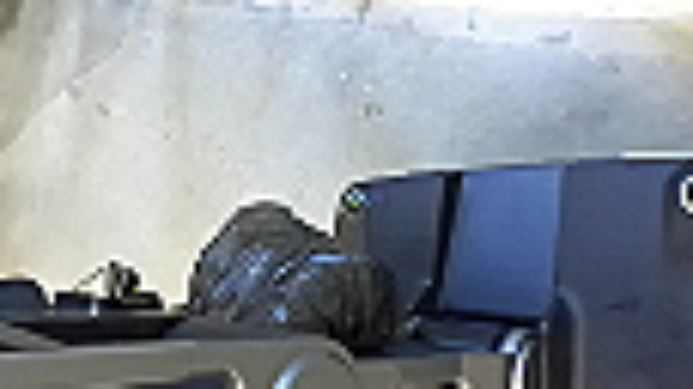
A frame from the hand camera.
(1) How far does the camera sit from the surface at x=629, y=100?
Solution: Approximately 912 mm
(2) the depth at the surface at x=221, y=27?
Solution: Approximately 1768 mm
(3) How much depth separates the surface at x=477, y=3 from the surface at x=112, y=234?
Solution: Approximately 889 mm
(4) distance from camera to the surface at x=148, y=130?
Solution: Approximately 1973 mm
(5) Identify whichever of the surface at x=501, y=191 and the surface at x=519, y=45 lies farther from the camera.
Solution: The surface at x=519, y=45
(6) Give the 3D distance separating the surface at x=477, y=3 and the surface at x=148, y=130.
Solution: Approximately 1303 mm
